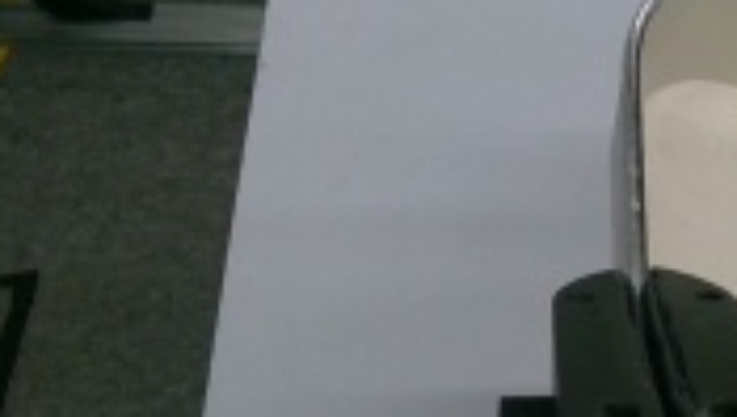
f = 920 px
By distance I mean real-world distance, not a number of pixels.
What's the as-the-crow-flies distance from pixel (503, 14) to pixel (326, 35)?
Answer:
They're about 56mm apart.
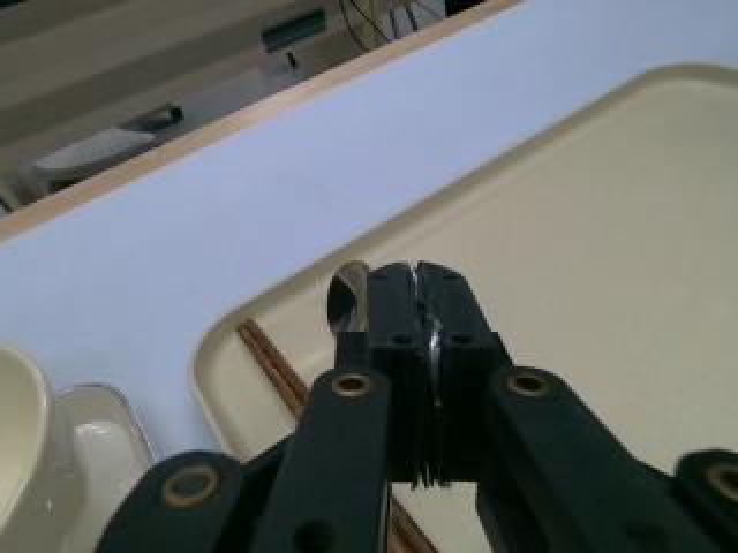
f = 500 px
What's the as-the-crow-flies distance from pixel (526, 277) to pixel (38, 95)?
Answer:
They're about 1334mm apart.
